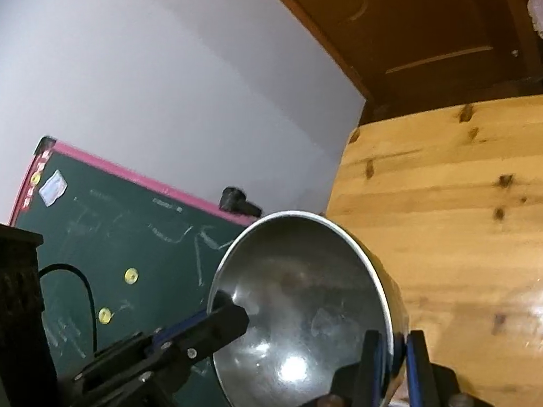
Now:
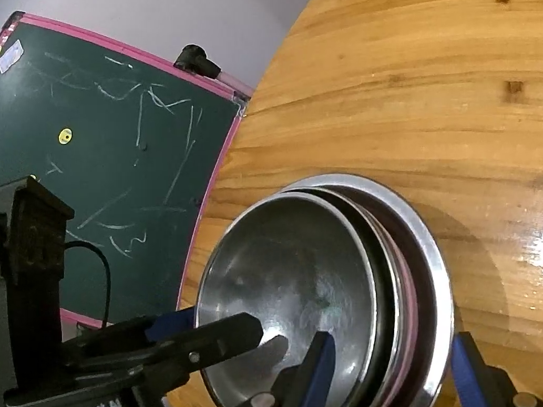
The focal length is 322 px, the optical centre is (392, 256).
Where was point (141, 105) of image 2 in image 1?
[197, 248]
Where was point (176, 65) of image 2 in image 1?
[221, 208]
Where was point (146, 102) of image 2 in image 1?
[201, 245]
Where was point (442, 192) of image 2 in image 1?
hidden
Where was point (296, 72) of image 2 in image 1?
hidden
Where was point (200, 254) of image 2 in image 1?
hidden
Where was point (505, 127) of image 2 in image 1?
[491, 352]
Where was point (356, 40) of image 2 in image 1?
[389, 246]
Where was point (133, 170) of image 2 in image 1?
[200, 306]
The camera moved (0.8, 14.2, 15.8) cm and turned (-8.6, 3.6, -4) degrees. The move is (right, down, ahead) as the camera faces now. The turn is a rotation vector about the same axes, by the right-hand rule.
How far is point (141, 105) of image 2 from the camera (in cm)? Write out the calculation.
In image 1: (197, 248)
Lens distortion: too large to triangulate
Depth by eye: about 40.6 cm
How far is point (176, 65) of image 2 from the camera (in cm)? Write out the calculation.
In image 1: (221, 208)
Lens distortion: too large to triangulate
Depth by eye: about 43.3 cm
